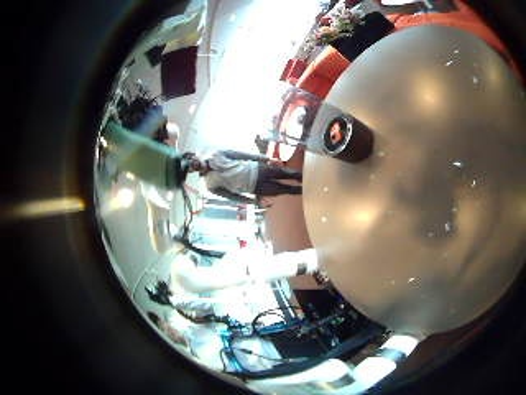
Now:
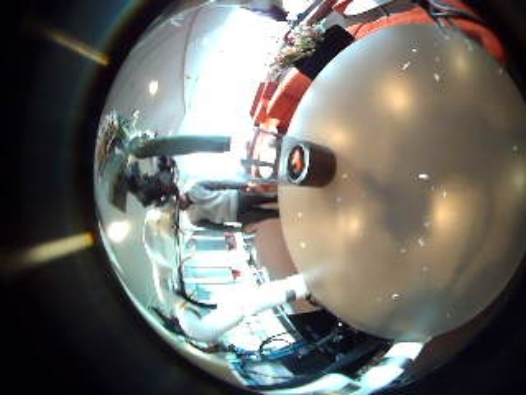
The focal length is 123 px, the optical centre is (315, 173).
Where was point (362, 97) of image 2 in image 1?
[405, 84]
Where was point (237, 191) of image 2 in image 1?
[258, 163]
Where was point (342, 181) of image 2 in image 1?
[378, 159]
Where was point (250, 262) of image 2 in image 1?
[258, 234]
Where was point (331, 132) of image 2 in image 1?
[371, 110]
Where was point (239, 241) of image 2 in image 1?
[250, 213]
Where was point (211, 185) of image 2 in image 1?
[233, 154]
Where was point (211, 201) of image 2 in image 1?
[231, 170]
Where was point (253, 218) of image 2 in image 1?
[271, 191]
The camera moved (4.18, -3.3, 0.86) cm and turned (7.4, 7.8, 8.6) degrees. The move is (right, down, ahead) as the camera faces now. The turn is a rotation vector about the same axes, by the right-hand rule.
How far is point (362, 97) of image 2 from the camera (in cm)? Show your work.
In image 1: (405, 84)
Lens distortion: too large to triangulate
Depth ≈ 26.7 cm
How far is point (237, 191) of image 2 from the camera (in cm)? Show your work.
In image 1: (258, 163)
Lens distortion: too large to triangulate
Depth ≈ 111.6 cm
